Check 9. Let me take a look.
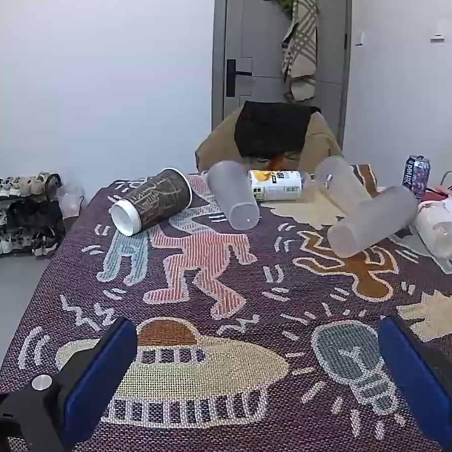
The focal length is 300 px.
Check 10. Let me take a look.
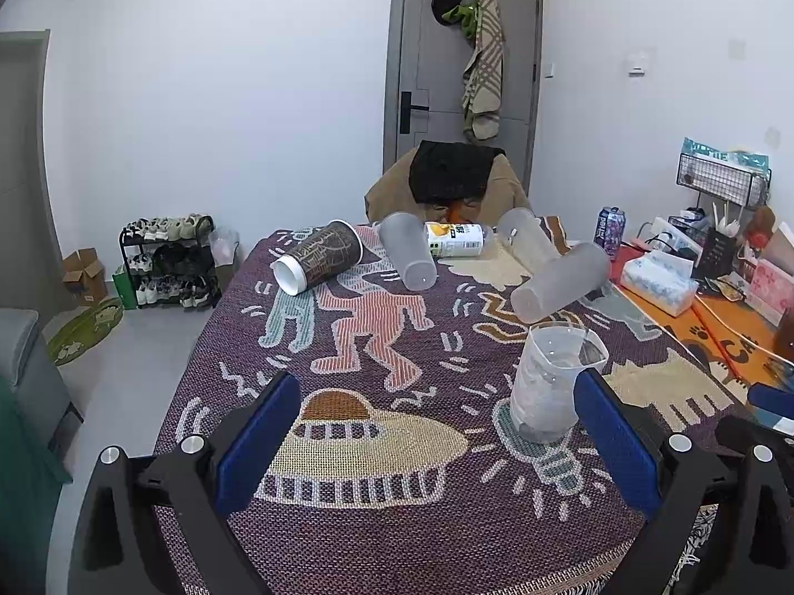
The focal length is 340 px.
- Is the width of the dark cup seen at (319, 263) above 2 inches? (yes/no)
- Yes
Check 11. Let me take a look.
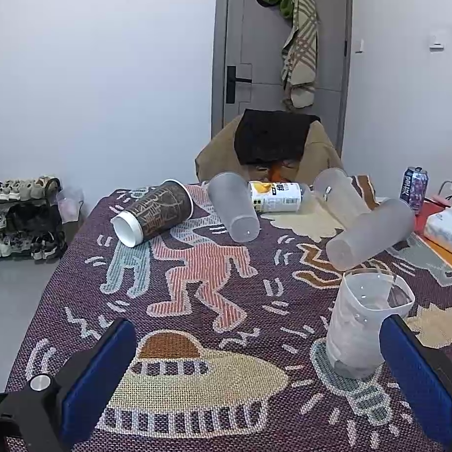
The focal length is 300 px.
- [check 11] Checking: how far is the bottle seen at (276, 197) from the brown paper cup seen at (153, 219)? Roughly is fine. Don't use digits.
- Ten inches
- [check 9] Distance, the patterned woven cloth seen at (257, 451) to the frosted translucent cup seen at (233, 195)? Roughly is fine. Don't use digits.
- Sixteen inches
